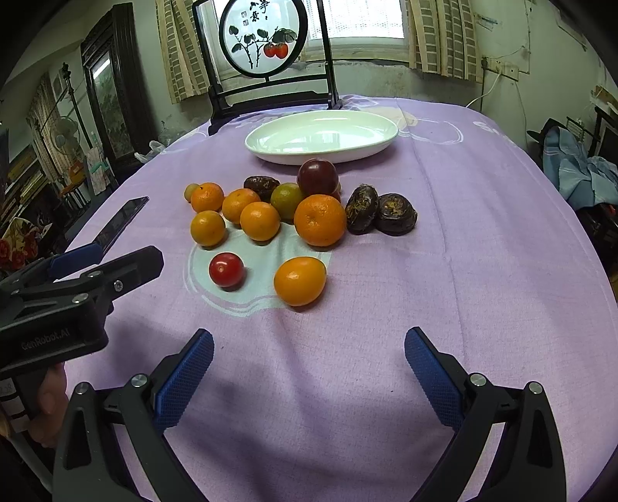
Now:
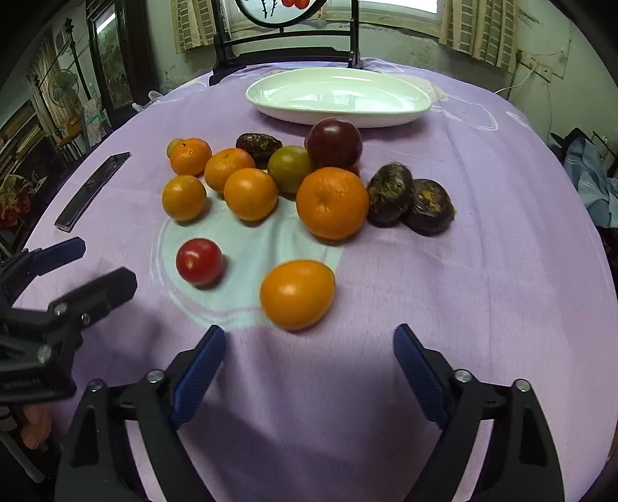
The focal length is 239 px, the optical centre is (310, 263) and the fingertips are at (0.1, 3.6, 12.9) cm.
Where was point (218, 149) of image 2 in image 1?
[229, 190]
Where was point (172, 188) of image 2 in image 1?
[198, 220]
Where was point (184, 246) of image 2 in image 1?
[214, 259]
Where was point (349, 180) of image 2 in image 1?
[329, 201]
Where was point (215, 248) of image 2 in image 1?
[238, 259]
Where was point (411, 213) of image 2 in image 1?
[380, 220]
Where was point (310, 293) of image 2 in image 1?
[309, 277]
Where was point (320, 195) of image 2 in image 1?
[310, 214]
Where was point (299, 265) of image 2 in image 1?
[299, 260]
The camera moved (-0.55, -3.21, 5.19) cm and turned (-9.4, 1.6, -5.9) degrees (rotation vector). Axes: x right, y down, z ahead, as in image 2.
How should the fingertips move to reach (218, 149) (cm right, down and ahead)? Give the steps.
In image 1: (229, 190)
Lens distortion: too large to triangulate
Depth by eye ≈ 23.2 cm
Right of the camera ≈ -10.4 cm
Down from the camera ≈ -12.8 cm
Offset = (right, down, depth) − fingertips = (-10.4, -12.8, 23.2) − (0.1, 3.6, 12.9) = (-10.5, -16.4, 10.3) cm
Would closing now pinch that exact spot? no
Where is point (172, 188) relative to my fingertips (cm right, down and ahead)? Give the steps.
In image 1: (198, 220)
Lens distortion: too large to triangulate
Depth by eye ≈ 15.5 cm
Right of the camera ≈ -10.7 cm
Down from the camera ≈ -5.7 cm
Offset = (right, down, depth) − fingertips = (-10.7, -5.7, 15.5) − (0.1, 3.6, 12.9) = (-10.8, -9.3, 2.6) cm
Would closing now pinch that exact spot? no
